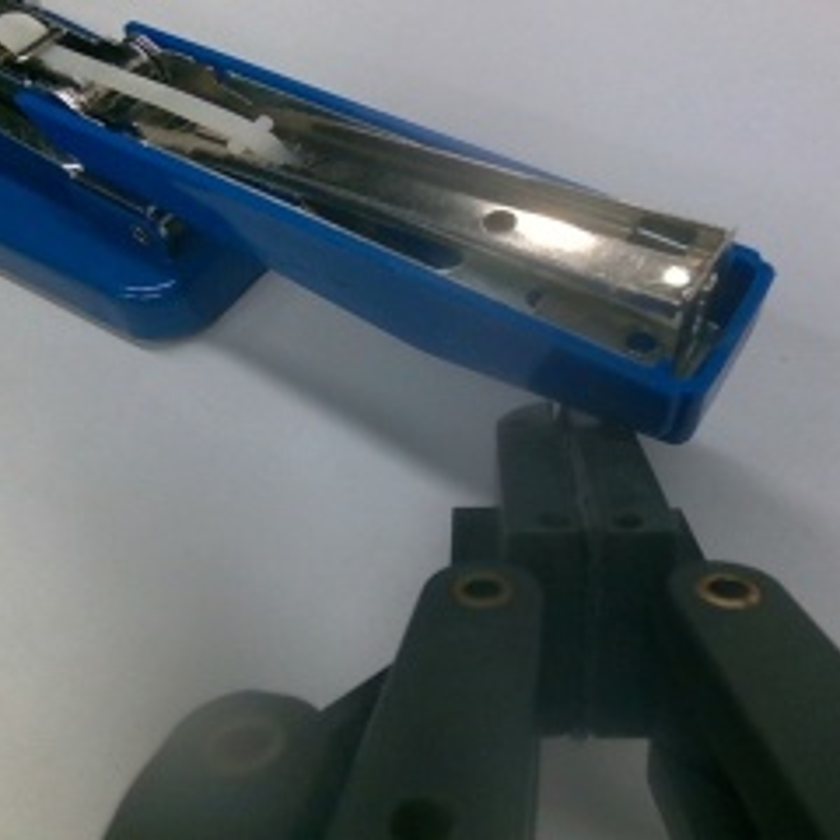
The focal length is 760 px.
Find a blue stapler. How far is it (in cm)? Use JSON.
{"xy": [127, 166], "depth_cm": 11.4}
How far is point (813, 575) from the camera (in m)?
0.109
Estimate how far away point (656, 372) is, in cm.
8.7
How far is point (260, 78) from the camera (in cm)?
11.8
